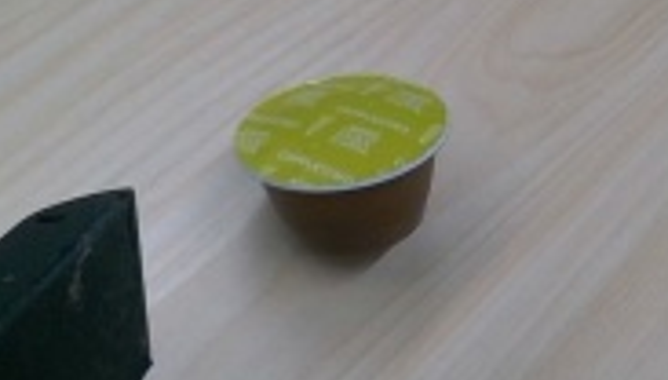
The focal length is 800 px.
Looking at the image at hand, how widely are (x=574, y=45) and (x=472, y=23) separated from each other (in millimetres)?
36

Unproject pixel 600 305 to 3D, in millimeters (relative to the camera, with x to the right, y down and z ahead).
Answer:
(74, 32, 214)

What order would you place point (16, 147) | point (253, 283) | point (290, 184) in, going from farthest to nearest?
point (16, 147)
point (253, 283)
point (290, 184)

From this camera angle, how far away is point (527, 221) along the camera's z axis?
0.748ft

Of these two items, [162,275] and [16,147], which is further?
[16,147]

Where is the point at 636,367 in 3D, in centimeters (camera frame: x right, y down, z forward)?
(8.1, 4.7, 20.4)

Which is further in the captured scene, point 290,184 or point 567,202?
point 567,202

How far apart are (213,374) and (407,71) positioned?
115 millimetres

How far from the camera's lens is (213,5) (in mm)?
268

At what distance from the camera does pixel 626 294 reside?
21.6cm

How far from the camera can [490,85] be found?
256mm

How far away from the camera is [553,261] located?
22.1 centimetres

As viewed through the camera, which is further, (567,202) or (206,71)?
(206,71)

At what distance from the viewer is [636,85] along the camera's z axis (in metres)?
0.259

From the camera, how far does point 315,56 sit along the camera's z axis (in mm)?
259

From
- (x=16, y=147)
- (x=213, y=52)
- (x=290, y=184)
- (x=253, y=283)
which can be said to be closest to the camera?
(x=290, y=184)

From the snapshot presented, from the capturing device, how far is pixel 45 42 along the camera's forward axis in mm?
256

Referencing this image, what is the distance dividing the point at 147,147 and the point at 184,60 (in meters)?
0.035

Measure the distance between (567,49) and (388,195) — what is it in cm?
11.5

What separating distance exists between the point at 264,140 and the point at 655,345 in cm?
11.8

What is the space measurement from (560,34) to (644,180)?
0.063m

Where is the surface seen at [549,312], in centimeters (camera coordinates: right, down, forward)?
(5.9, 3.3, 21.2)

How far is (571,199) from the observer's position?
0.233 meters
